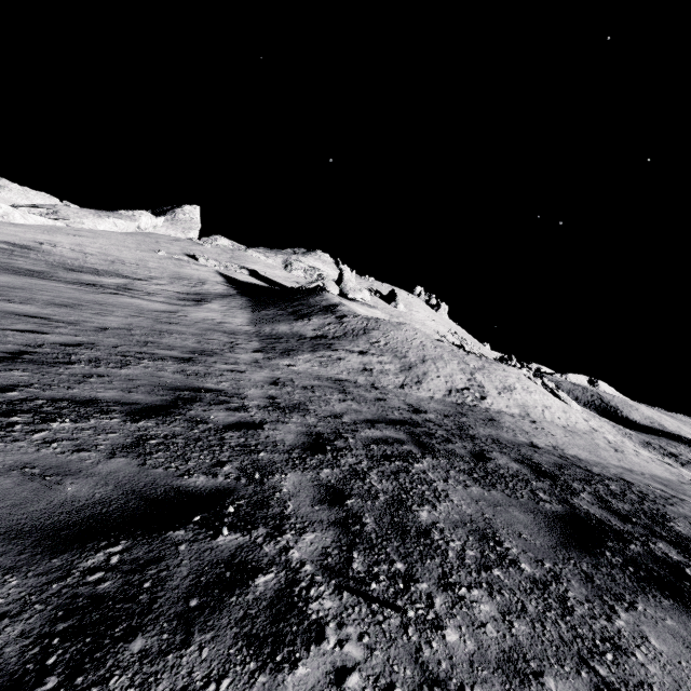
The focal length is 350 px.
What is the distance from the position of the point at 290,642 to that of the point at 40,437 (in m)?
2.81

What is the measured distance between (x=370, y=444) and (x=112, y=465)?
11.2 feet

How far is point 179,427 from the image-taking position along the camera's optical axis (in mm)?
4066

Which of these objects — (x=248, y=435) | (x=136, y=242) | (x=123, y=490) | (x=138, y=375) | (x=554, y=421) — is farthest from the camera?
(x=136, y=242)

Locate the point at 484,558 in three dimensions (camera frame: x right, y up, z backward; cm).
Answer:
(108, -165, -268)

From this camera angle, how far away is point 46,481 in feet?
7.77

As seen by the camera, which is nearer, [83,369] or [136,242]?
[83,369]

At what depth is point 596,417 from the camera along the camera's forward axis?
236 ft

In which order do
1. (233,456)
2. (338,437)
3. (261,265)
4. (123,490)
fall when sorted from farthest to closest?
(261,265) → (338,437) → (233,456) → (123,490)

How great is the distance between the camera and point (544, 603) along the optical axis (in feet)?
7.52

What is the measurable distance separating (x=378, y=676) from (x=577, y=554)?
2.60 meters

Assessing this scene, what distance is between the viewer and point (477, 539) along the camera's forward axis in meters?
2.98

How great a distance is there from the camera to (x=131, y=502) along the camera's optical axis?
2344mm

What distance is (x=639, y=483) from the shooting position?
7.92 metres

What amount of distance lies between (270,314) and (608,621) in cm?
1958

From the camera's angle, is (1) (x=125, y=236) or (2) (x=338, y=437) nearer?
(2) (x=338, y=437)

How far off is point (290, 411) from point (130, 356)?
3794 millimetres

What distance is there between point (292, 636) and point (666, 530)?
533cm

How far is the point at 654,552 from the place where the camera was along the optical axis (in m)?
3.62

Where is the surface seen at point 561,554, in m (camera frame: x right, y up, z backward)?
(1.92, -1.85, -3.06)

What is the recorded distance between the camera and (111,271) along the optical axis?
2303 centimetres

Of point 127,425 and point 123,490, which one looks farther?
point 127,425

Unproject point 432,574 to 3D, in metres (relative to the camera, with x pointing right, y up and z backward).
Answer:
(0.58, -1.54, -2.31)
